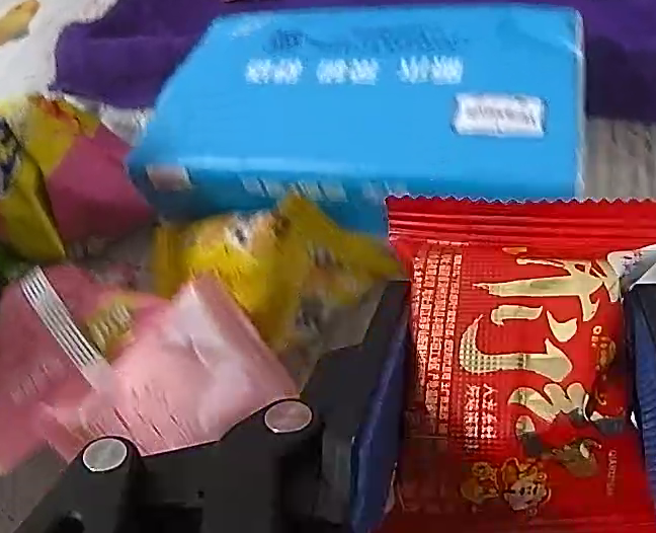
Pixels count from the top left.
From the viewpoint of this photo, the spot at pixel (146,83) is 30.8 cm away.
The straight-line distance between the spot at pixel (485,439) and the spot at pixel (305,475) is 3.4 cm.
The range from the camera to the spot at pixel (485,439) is 9.8 cm.
